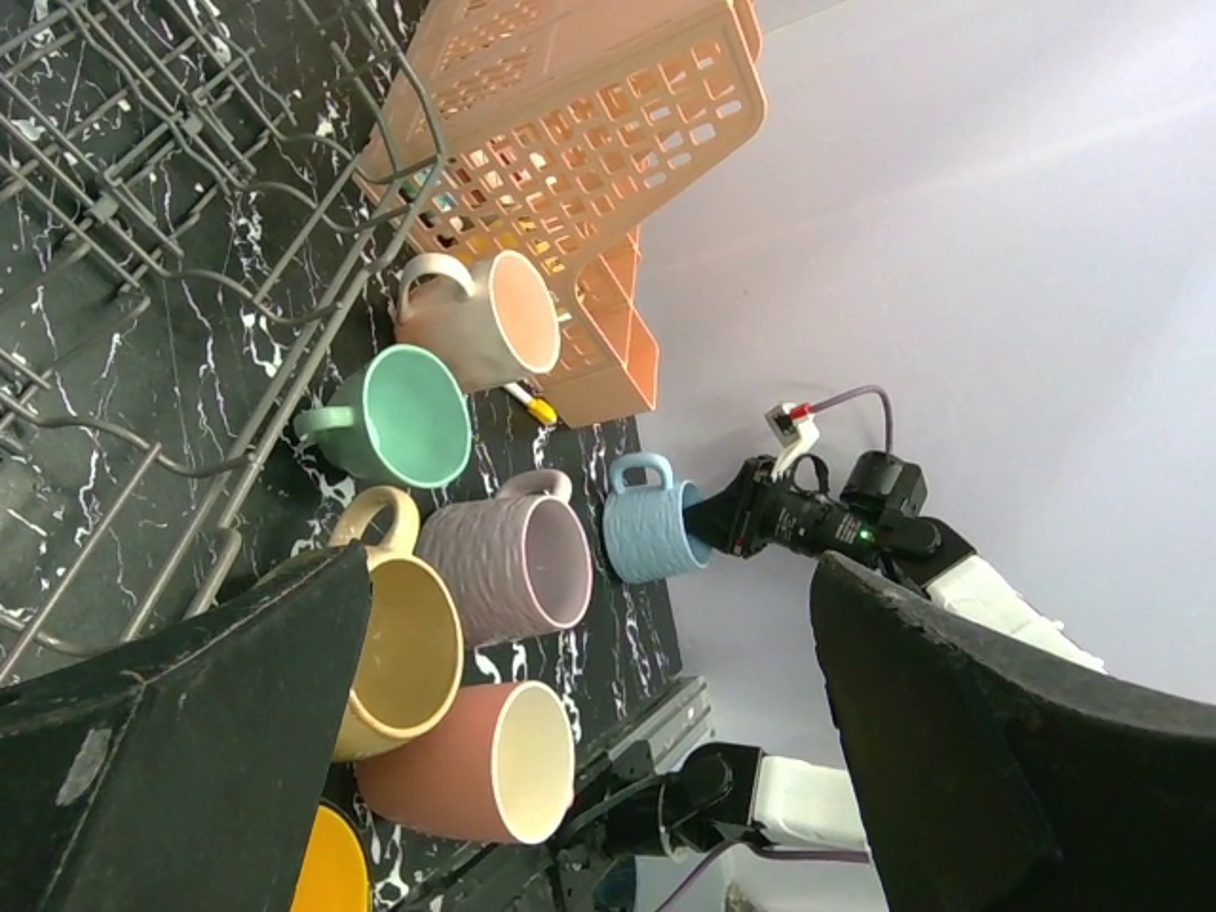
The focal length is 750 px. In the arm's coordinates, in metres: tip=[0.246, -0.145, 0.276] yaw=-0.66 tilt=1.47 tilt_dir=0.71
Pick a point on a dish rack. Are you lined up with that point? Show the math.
Dish rack: at (200, 94)
Where the gripper would land if lowered vertically: left of the picture
Offset right in the picture ≈ 0.016 m
Offset up in the picture ≈ 0.311 m
Picture right, in the arm's axes = (cos(yaw), sin(yaw)) = (cos(-0.66), sin(-0.66)) = (0.790, -0.613)
Picture up, in the arm's axes = (-sin(yaw), cos(yaw)) = (0.613, 0.790)
Move = offset right × picture right + offset up × picture up = 0.016 × (0.790, -0.613) + 0.311 × (0.613, 0.790) = (0.203, 0.236) m
Goal = tip + move = (0.246, -0.145) + (0.203, 0.236) = (0.449, 0.091) m
Length of the move = √(0.203² + 0.236²) = 0.311 m
Lined up (within 0.02 m)? 0.311 ≥ 0.02, so no
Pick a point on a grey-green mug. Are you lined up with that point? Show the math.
Grey-green mug: at (394, 426)
Where the gripper would land if lowered vertically: left of the picture
Offset right in the picture ≈ 0.186 m
Offset up in the picture ≈ 0.185 m
Picture right, in the arm's axes = (cos(yaw), sin(yaw)) = (cos(-0.66), sin(-0.66)) = (0.790, -0.613)
Picture up, in the arm's axes = (-sin(yaw), cos(yaw)) = (0.613, 0.790)
Move = offset right × picture right + offset up × picture up = 0.186 × (0.790, -0.613) + 0.185 × (0.613, 0.790) = (0.260, 0.032) m
Goal = tip + move = (0.246, -0.145) + (0.260, 0.032) = (0.506, -0.113) m
Length of the move = √(0.260² + 0.032²) = 0.262 m
Lined up (within 0.02 m)? 0.262 ≥ 0.02, so no
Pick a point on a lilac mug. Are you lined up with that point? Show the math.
Lilac mug: at (508, 551)
Where the gripper would land if lowered vertically: left of the picture
Offset right in the picture ≈ 0.240 m
Offset up in the picture ≈ 0.109 m
Picture right, in the arm's axes = (cos(yaw), sin(yaw)) = (cos(-0.66), sin(-0.66)) = (0.790, -0.613)
Picture up, in the arm's axes = (-sin(yaw), cos(yaw)) = (0.613, 0.790)
Move = offset right × picture right + offset up × picture up = 0.240 × (0.790, -0.613) + 0.109 × (0.613, 0.790) = (0.256, -0.061) m
Goal = tip + move = (0.246, -0.145) + (0.256, -0.061) = (0.502, -0.206) m
Length of the move = √(0.256² + (-0.061)²) = 0.263 m
Lined up (within 0.02 m)? 0.263 ≥ 0.02, so no
